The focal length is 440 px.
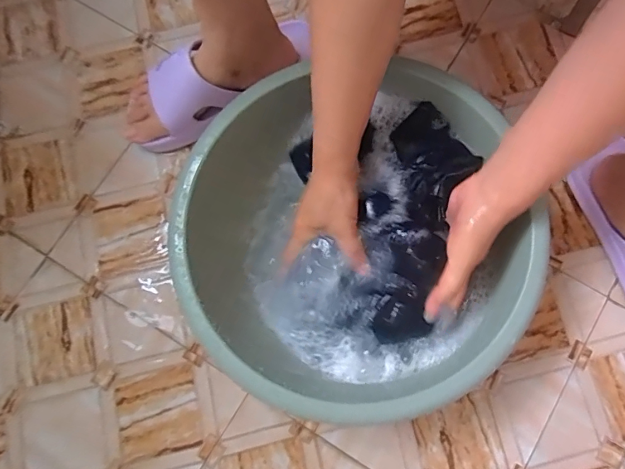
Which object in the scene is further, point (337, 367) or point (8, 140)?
point (8, 140)

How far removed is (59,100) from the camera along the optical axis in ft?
2.016

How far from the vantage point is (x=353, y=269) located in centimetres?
44.0

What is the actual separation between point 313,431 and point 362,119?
0.336 meters

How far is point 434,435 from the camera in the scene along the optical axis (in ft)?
1.523

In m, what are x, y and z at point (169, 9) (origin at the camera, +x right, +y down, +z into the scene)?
(-0.190, -0.306, 0.627)

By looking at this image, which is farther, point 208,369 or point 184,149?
point 184,149

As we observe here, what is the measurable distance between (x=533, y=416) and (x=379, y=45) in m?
0.411

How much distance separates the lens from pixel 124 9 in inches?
24.70

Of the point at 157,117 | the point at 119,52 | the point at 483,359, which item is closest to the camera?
the point at 483,359

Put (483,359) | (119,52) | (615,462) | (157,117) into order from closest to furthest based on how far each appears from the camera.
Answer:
(483,359), (615,462), (157,117), (119,52)

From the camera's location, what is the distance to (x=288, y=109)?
472 millimetres

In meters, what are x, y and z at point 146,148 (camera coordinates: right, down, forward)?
(-0.200, -0.107, 0.575)

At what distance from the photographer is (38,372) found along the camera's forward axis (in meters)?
0.545

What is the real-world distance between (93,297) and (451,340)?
416 millimetres

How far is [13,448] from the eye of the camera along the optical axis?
52.4 centimetres

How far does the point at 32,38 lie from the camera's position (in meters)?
0.639

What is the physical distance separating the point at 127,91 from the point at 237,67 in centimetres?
18.8

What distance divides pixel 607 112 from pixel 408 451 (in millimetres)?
381

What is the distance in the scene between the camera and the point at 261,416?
0.498 m

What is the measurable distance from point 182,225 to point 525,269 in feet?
1.032

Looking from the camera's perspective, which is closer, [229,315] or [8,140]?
[229,315]

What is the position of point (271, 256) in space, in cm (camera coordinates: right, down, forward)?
(-4.4, 2.5, 50.8)
